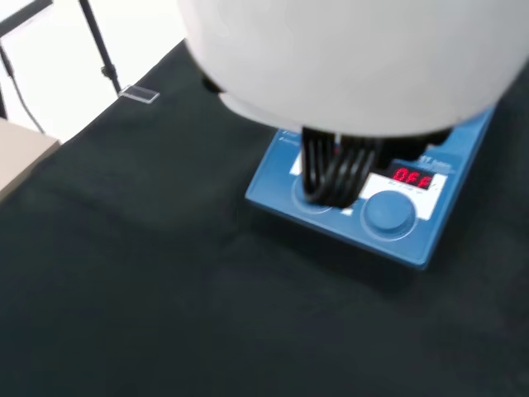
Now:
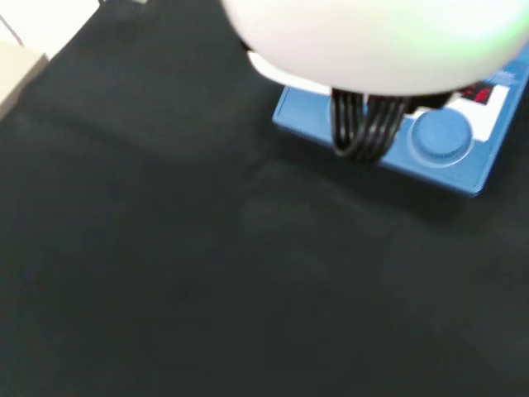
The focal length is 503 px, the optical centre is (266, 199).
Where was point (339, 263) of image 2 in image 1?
[296, 326]
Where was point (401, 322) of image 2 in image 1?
[349, 383]
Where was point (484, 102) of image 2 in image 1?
[426, 188]
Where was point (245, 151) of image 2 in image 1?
[221, 225]
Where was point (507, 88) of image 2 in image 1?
[445, 177]
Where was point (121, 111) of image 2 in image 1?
[117, 188]
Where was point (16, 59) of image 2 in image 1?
[33, 143]
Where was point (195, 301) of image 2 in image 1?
[160, 356]
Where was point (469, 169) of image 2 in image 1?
[414, 244]
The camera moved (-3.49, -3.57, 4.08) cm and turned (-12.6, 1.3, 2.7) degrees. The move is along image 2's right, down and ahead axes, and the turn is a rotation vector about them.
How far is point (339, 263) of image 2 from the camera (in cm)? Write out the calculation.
Match in image 1: (296, 326)
Lens distortion: small
Corrected for the turn = (296, 326) rotated by (12.6, -1.3, -2.7) degrees = (287, 212)
Parallax in x = 287 − 339 = -52 px
Pixels from centre = 287 − 266 = 21 px
Depth = (focal length × move right − pixels from centre × move ahead) ÷ parallax = (503 × (-3.49) − 21 × 4.08) ÷ (-52) = (-1755.47 − 85.68) ÷ (-52) = -1841.15 ÷ (-52) = 35.4 cm
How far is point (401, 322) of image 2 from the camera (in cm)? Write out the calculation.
Match in image 1: (349, 383)
Lens distortion: small
Corrected for the turn = (349, 383) rotated by (12.6, -1.3, -2.7) degrees = (339, 261)
Parallax in x = 339 − 401 = -62 px
Pixels from centre = 339 − 266 = 73 px
Depth = (focal length × move right − pixels from centre × move ahead) ÷ parallax = (503 × (-3.49) − 73 × 4.08) ÷ (-62) = (-1755.47 − 297.84) ÷ (-62) = -2053.31 ÷ (-62) = 33.1 cm
